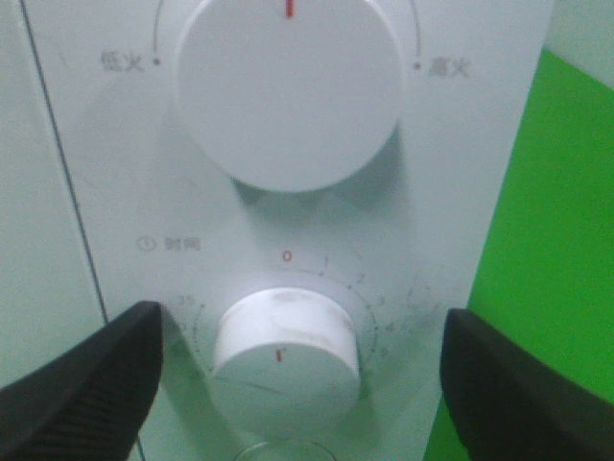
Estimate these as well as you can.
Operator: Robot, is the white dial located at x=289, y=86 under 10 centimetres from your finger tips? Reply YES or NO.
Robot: YES
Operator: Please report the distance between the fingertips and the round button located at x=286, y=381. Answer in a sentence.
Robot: From the fingertips, the distance to the round button located at x=286, y=381 comes to 1.3 centimetres.
